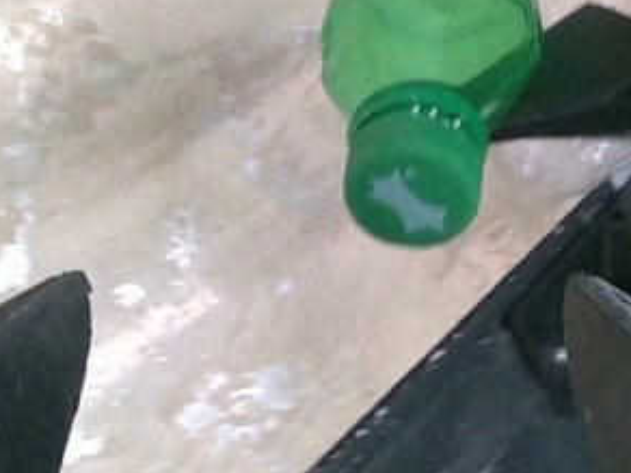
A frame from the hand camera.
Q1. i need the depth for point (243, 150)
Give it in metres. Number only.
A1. 0.367

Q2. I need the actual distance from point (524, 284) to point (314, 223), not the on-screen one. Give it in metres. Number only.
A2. 0.134

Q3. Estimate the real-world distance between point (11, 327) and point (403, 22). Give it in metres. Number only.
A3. 0.119

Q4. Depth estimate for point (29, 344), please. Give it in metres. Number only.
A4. 0.125

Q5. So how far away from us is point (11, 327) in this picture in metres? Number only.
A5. 0.119

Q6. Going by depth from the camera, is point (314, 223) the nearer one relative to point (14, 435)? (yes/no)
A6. no

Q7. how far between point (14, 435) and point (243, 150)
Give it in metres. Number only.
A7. 0.255

